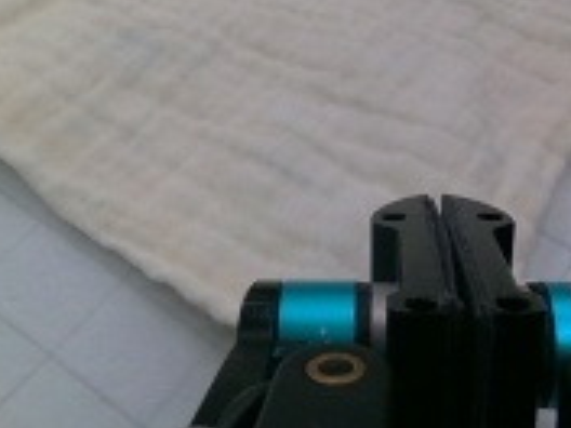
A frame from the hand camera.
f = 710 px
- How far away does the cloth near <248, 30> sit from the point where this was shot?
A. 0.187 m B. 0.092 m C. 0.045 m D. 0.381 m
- A
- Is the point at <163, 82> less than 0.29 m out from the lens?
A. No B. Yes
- B
